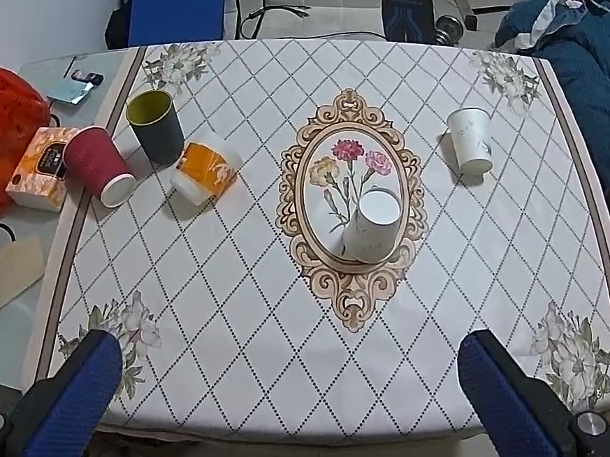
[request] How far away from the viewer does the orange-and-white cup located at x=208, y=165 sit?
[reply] 58.4 cm
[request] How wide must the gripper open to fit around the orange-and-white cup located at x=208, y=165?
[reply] 8.1 cm
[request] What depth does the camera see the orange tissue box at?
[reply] 59.9 cm
